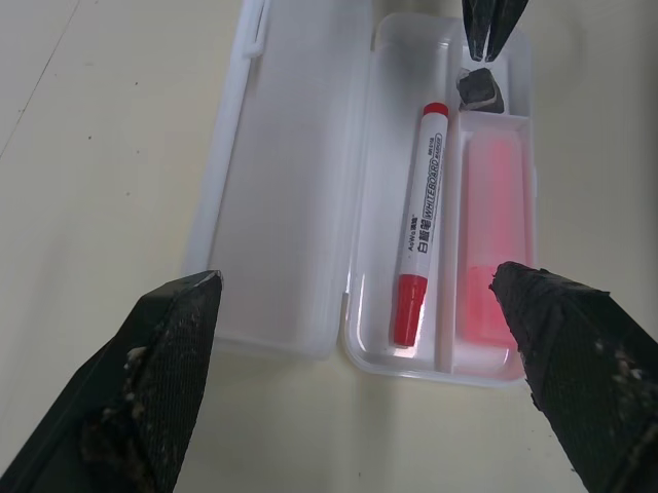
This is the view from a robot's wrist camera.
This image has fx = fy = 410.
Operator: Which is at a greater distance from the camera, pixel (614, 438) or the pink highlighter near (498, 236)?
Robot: The pink highlighter near (498, 236)
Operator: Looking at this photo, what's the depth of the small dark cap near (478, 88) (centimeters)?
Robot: 21.9 cm
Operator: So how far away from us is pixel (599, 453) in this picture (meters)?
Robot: 0.066 m
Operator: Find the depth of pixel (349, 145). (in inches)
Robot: 8.4 in
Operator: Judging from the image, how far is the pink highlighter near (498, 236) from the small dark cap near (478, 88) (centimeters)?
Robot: 8.4 cm
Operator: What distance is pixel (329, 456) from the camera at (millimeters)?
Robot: 188 mm
